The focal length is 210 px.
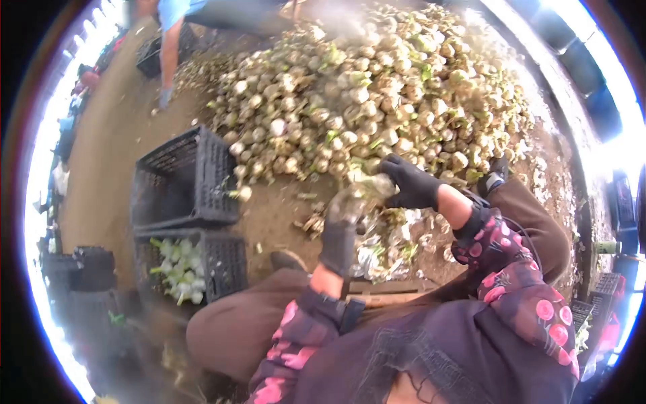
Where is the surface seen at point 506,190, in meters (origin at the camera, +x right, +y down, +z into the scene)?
(0.497, -0.055, 0.459)

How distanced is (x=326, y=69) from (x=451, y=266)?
78.8cm

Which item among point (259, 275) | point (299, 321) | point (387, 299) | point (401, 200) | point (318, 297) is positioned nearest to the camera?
point (299, 321)

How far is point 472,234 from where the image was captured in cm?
29.7

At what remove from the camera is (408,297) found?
48.4cm

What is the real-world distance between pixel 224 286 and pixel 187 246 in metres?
0.283

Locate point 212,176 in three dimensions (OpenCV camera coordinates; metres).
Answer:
(-0.396, -0.102, 0.562)

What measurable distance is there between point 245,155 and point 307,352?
0.657m

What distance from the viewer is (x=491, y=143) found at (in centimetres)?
59.1

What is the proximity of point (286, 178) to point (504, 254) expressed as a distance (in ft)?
2.139

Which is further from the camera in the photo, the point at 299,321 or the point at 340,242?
the point at 340,242

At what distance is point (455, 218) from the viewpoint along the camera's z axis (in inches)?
12.67

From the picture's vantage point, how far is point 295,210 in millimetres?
682

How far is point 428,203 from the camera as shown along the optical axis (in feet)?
1.127

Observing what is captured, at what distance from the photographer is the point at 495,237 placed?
0.888 feet

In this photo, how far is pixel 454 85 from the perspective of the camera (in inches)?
20.43

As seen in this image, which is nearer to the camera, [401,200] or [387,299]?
[401,200]

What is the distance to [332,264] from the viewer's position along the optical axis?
0.326 metres

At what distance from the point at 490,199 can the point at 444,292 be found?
1.252 feet

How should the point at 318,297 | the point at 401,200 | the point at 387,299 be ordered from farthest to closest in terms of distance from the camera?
the point at 387,299 > the point at 401,200 > the point at 318,297

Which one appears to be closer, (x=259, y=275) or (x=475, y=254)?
(x=475, y=254)

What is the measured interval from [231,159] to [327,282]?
1.960 feet

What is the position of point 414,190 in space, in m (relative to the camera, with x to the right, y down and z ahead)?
(0.134, -0.032, 0.343)
